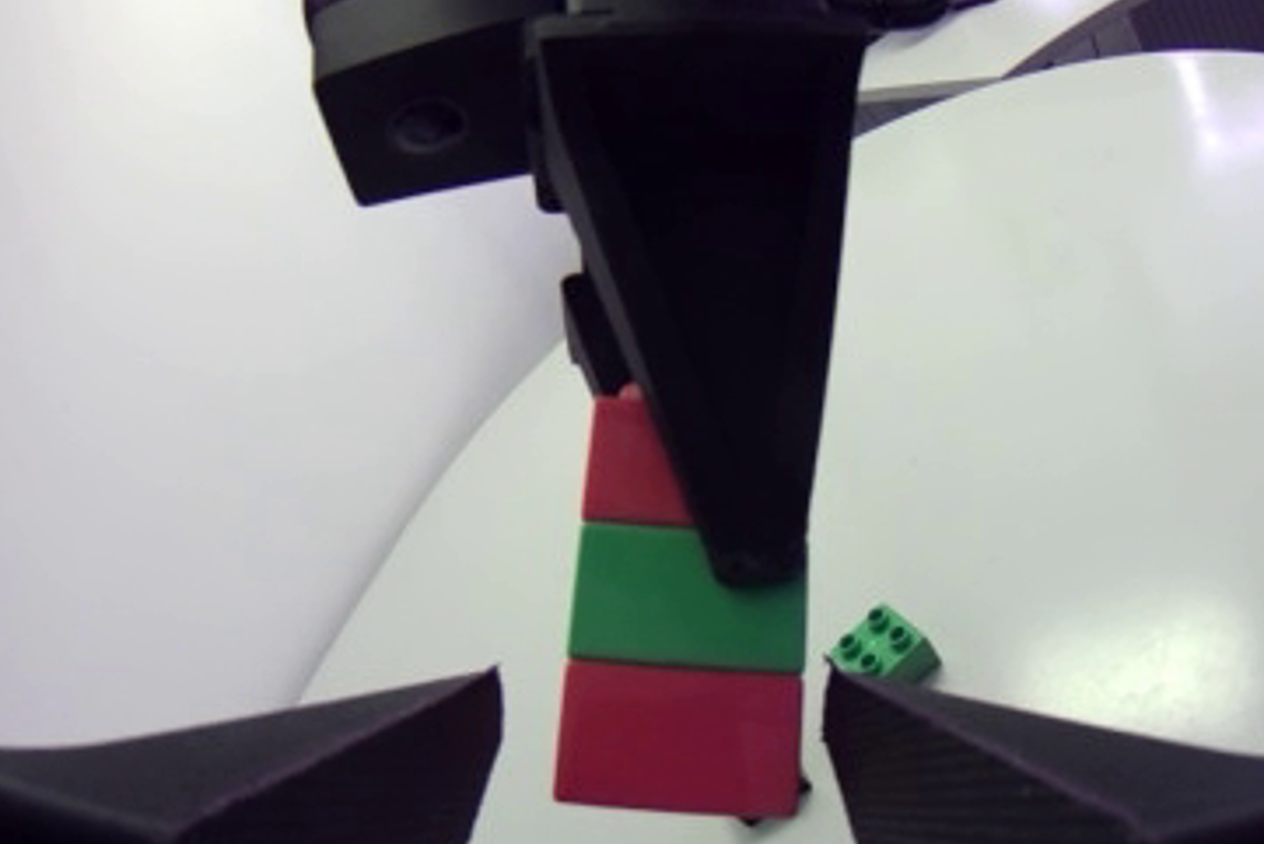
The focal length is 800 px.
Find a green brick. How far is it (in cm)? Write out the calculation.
Pixel: (660, 611)
Edges: (576, 590), (803, 604)
Size in pixels = sqrt((803 - 576)^2 + (604 - 590)^2) = 227 px
Physical size: about 3.0 cm
Depth = focal length * physical size / size in pixels = 800 * 3.0 / 227 = 10.6 cm
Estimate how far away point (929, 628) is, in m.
0.319
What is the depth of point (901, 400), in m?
0.444
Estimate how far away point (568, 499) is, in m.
0.610
